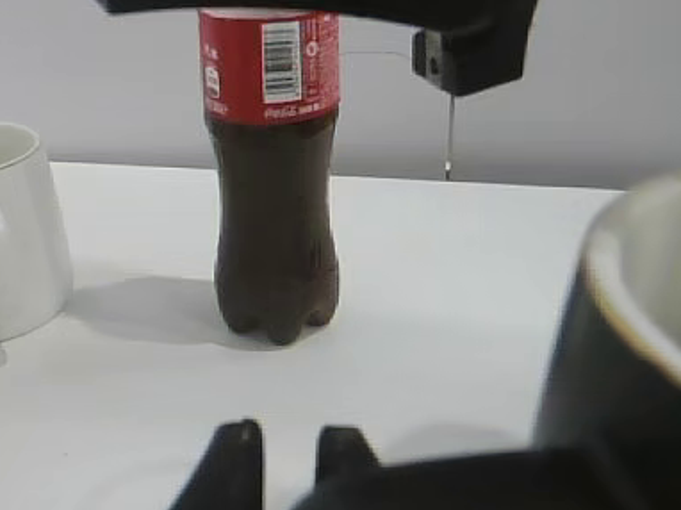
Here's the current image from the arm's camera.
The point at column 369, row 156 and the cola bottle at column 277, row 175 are 11.0 inches apart.
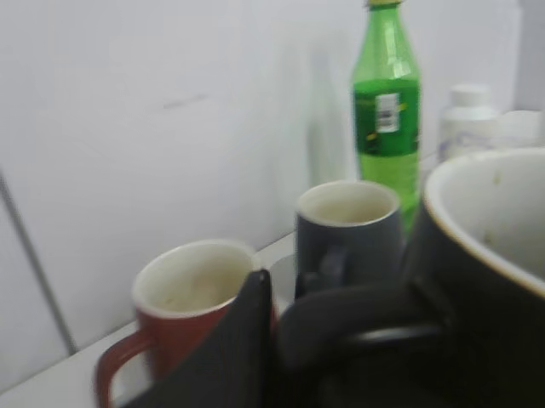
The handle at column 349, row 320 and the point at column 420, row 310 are 0.5 inches apart.
